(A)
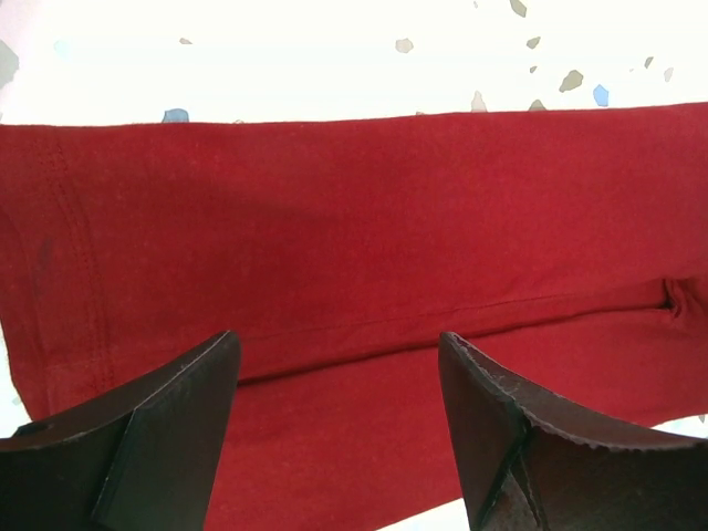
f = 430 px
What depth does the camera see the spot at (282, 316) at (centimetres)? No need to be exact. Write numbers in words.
Twenty-two centimetres
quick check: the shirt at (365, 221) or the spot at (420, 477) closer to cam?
The shirt at (365, 221)
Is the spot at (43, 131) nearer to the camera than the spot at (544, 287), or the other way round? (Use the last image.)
The spot at (43, 131)
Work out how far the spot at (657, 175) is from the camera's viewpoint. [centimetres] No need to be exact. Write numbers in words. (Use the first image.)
Twenty-eight centimetres
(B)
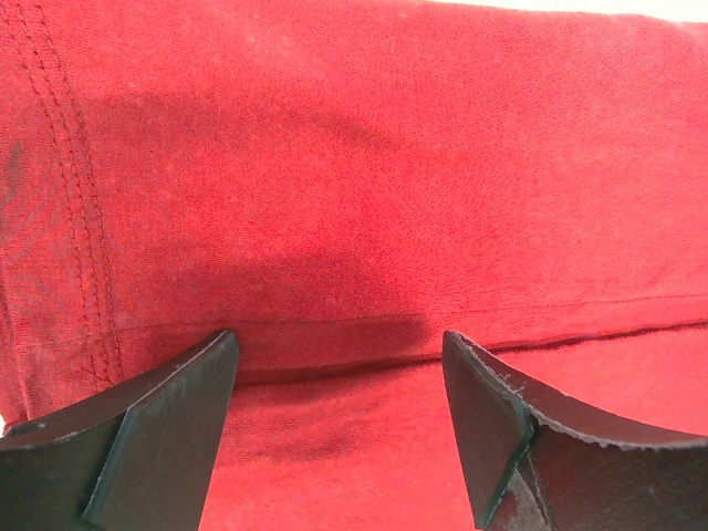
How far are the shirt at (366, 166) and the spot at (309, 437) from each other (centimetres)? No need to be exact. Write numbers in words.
Ten centimetres
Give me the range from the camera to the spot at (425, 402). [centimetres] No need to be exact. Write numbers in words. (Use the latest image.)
Eighteen centimetres
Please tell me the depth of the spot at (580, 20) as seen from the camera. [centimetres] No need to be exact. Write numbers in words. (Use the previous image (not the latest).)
Twenty-four centimetres
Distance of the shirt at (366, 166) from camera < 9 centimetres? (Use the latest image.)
No
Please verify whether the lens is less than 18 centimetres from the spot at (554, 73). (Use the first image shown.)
No
